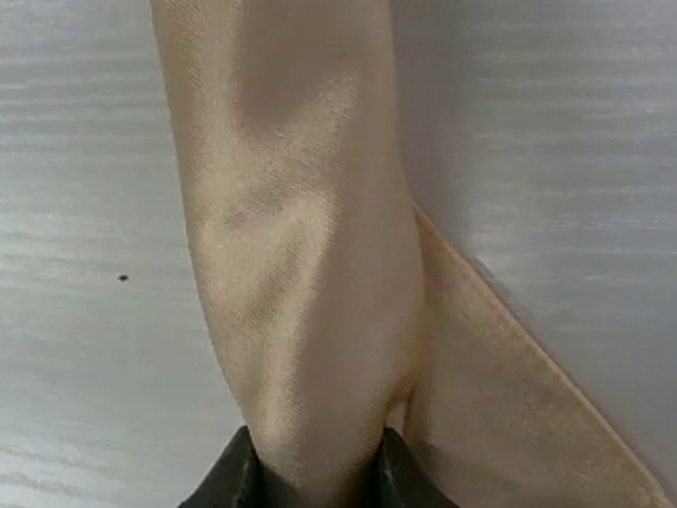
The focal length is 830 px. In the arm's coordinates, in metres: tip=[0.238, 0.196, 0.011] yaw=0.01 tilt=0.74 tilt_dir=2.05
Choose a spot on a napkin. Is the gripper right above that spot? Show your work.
Napkin: at (295, 155)
Spot straight below the gripper: (337, 445)
Error right in the picture: about 0.004 m
Error up in the picture: about 0.053 m
Picture right, in the arm's axes = (cos(yaw), sin(yaw)) = (cos(0.01), sin(0.01)) = (1.000, 0.010)
Picture up, in the arm's axes = (-sin(yaw), cos(yaw)) = (-0.010, 1.000)
Move = error right * picture right + error up * picture up = 0.004 * (1.000, 0.010) + 0.053 * (-0.010, 1.000) = (0.003, 0.053) m
Target = tip + move = (0.238, 0.196) + (0.003, 0.053) = (0.241, 0.249) m
Length of the move = sqrt(0.003^2 + 0.053^2) = 0.053 m
Lined up (within 0.02 m)? 0.053 >= 0.02, so no
